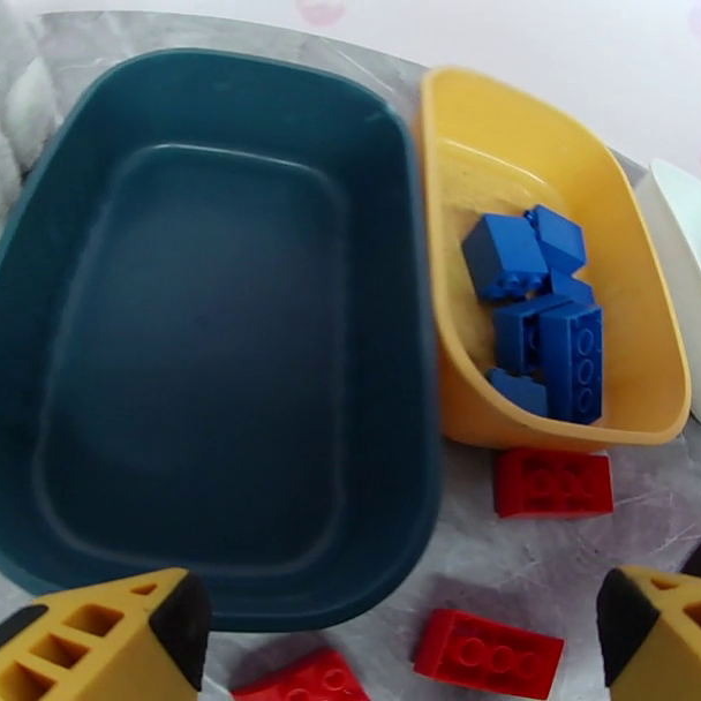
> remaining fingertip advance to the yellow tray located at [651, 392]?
The along-axis distance from the fingertips to the yellow tray located at [651, 392] works out to 6.3 in.
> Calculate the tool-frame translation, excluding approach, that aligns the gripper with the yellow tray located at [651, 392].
The alignment correction needed for the yellow tray located at [651, 392] in the gripper's own frame is 5.6 in to the right and 1.9 in down.
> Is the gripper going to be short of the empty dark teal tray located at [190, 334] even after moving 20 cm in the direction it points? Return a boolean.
false
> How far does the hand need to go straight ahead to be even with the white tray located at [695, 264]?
The white tray located at [695, 264] lies ahead of the gripper tips, along the gripper axis, by 9.6 in.
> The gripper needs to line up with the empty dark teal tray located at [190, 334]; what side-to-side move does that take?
Measured left/right from the fingertips, the empty dark teal tray located at [190, 334] sits 3.8 in to the left.
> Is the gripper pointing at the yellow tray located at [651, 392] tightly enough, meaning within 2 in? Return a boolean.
false
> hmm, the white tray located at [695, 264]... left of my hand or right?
The white tray located at [695, 264] is positioned to the gripper's right.
